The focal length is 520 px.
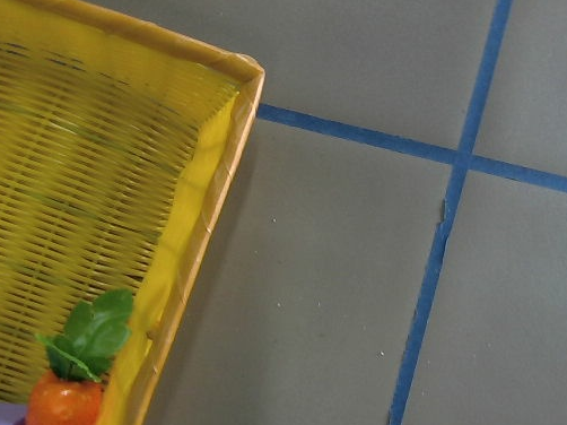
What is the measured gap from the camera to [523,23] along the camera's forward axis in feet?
1.129

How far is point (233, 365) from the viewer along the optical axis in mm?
355

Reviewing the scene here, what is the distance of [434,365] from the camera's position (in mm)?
348

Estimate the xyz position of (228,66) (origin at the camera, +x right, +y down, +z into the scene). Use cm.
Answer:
(-3.0, -8.0, 29.1)

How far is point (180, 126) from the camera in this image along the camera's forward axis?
349 mm

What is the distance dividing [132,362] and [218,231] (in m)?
0.098

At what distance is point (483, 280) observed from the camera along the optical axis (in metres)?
0.346

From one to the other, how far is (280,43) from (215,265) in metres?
0.155

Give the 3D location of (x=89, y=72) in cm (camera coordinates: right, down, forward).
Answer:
(-12.5, -9.0, 35.0)

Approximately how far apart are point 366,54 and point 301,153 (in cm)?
7.9

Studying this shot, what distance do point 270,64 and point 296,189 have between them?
0.278 feet

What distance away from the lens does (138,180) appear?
13.84 inches

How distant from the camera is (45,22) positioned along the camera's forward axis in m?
0.310

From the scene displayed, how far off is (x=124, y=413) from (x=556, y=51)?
35.4 cm

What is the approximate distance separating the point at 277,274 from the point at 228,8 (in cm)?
18.0

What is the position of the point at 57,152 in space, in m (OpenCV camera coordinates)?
(-0.147, -0.039, 0.352)

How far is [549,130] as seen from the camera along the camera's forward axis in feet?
1.127

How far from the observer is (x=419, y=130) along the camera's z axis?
0.348 meters
